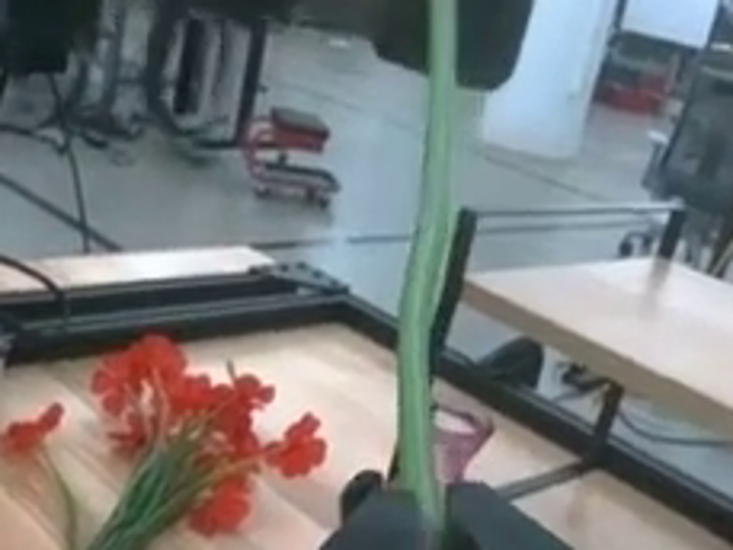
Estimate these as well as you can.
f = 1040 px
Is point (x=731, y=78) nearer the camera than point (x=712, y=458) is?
nope
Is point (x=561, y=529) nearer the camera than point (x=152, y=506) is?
nope
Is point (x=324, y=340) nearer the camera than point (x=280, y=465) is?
nope
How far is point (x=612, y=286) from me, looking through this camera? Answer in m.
0.546
